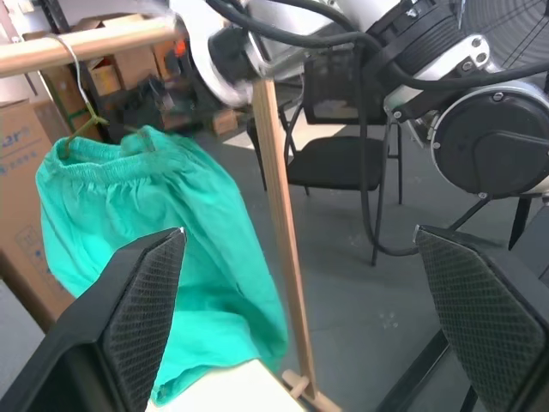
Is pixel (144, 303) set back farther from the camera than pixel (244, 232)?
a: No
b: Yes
a
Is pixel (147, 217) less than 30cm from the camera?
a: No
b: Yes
a
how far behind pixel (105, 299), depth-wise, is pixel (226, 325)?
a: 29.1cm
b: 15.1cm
a
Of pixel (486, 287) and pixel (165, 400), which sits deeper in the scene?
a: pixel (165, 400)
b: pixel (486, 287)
a
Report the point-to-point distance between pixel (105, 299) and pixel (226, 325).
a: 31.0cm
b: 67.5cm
a
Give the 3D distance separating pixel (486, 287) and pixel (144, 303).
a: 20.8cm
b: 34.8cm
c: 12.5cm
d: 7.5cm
d
